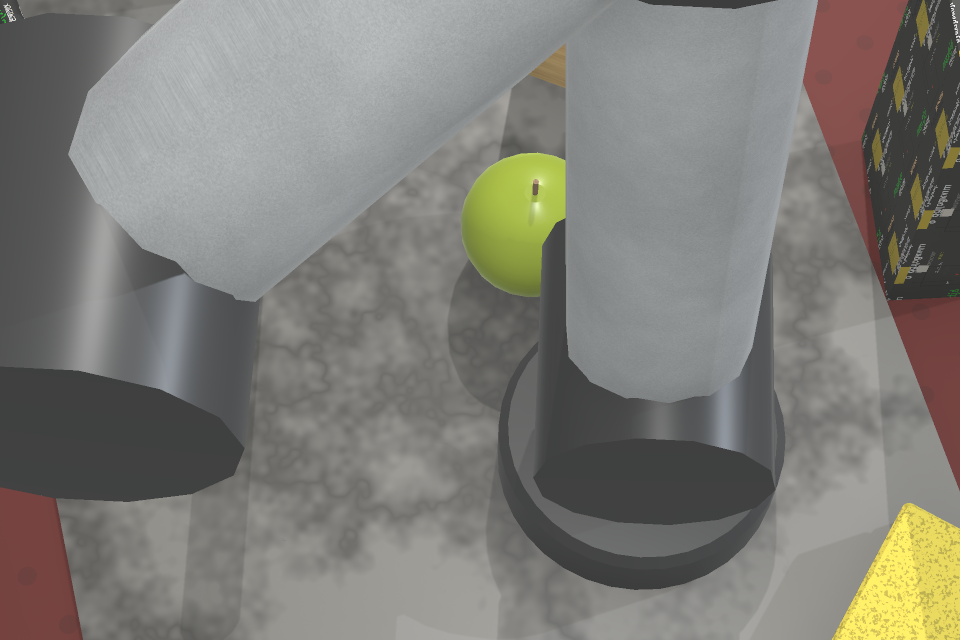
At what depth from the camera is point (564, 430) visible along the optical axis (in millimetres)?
799

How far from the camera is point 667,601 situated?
0.906 metres

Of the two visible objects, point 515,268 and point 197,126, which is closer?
point 197,126

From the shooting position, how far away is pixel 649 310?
71.7 cm

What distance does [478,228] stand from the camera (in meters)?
0.928

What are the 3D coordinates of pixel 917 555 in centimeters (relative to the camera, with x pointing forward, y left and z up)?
(89.0, -18.3, -9.8)

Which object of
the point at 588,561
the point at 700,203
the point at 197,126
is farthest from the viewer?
the point at 588,561

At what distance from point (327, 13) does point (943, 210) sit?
451mm

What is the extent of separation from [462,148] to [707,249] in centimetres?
33.8

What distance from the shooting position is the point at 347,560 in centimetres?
91.3

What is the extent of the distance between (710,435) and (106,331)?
320mm

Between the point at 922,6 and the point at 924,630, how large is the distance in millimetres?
257

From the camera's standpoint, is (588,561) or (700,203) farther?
(588,561)

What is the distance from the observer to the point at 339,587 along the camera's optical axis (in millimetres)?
908

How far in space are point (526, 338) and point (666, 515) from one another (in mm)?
139

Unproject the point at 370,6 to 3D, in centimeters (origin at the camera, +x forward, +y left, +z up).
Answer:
(50.3, 2.6, 7.4)

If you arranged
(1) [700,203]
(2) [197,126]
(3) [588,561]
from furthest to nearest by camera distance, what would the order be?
1. (3) [588,561]
2. (1) [700,203]
3. (2) [197,126]

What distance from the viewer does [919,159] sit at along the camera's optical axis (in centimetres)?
89.5

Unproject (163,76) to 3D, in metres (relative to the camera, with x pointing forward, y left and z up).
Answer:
(0.525, 0.078, 0.060)

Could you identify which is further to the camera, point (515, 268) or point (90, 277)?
point (515, 268)

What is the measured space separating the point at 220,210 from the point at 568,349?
300 millimetres

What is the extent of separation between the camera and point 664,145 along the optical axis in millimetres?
616

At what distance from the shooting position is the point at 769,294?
0.835 meters
